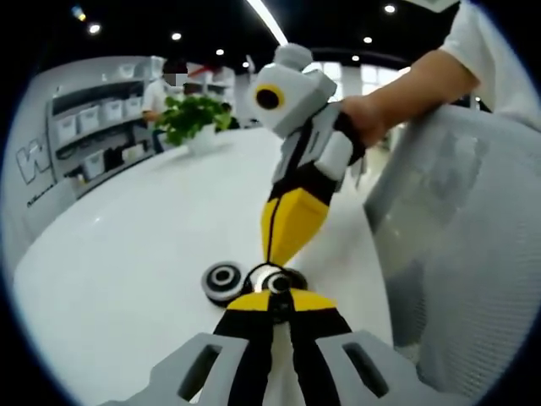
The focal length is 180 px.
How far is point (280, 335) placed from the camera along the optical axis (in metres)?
0.111

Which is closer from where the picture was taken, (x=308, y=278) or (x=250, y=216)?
(x=308, y=278)

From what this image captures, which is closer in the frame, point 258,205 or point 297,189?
point 297,189

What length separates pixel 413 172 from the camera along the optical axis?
0.600ft

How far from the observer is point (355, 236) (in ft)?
0.665

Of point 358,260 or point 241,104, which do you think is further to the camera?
point 241,104

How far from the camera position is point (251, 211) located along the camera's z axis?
27.3cm

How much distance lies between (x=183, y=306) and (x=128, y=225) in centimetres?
24.1

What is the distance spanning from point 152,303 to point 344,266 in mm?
198

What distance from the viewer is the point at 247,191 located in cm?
33.5

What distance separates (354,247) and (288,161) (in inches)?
4.70

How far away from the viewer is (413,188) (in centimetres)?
18.0

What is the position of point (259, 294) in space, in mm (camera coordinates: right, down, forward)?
(-10, 53, 101)

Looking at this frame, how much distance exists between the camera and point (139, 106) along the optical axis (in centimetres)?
147.8

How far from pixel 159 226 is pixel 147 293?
13.8 centimetres

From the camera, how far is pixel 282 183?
0.477ft

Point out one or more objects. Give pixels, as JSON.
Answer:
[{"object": "bare forearm", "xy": [401, 84]}]

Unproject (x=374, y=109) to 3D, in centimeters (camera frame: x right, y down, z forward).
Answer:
(10.8, -10.9, 15.5)
